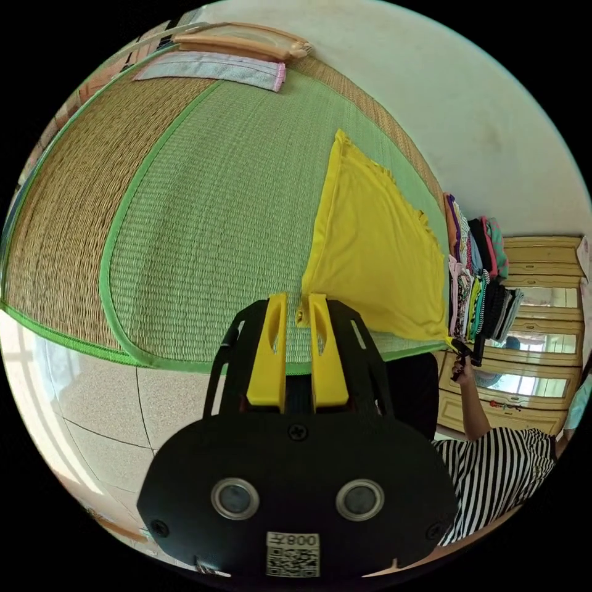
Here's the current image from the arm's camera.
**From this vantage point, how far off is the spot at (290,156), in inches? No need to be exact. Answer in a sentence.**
The spot at (290,156) appears at a camera distance of 9 in.

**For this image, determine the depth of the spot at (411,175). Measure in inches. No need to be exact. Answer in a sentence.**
The range from the camera to the spot at (411,175) is 19 in.

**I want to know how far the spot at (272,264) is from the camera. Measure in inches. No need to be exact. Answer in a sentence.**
The spot at (272,264) has a depth from the camera of 9 in.

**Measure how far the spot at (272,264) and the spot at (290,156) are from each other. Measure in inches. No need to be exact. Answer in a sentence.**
The vector from the spot at (272,264) to the spot at (290,156) has a length of 8 in.

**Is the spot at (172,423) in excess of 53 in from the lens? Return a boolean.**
false

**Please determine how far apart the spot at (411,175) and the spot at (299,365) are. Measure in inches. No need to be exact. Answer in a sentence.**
Measured in 3D, the distance from the spot at (411,175) to the spot at (299,365) is 31 in.

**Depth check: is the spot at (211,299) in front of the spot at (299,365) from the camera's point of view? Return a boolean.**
true

